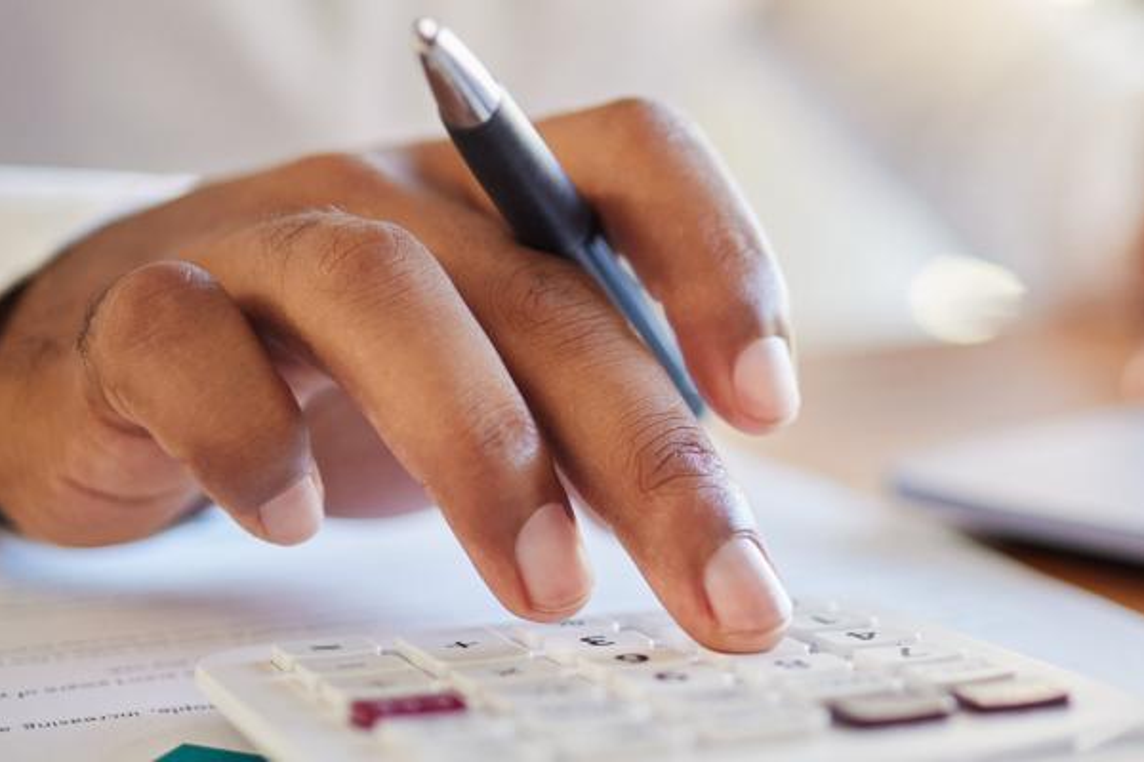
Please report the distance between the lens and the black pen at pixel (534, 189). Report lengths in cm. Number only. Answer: 47
